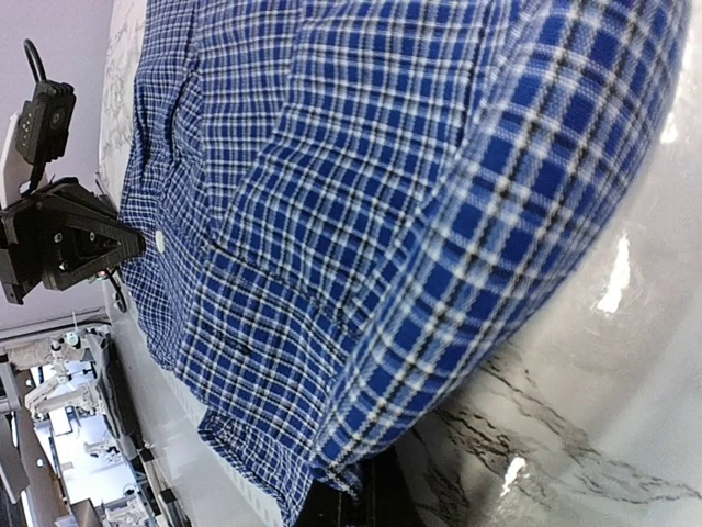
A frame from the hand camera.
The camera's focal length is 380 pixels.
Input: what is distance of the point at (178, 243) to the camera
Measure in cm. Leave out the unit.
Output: 17.7
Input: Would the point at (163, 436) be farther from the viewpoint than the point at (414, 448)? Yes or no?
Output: yes
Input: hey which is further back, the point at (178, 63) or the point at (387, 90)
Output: point at (178, 63)
